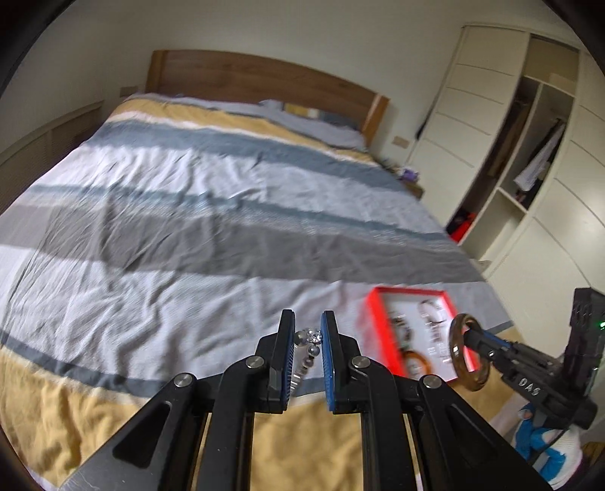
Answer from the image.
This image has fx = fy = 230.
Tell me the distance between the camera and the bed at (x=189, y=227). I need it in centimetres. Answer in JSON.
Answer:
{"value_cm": 42.3}
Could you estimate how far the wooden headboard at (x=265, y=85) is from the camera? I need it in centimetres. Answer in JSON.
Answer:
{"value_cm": 129.6}
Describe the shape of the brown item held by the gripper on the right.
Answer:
It is a round ring with an open middle.
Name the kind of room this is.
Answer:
a bedroom
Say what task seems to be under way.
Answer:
sorting jewellery or small accessories
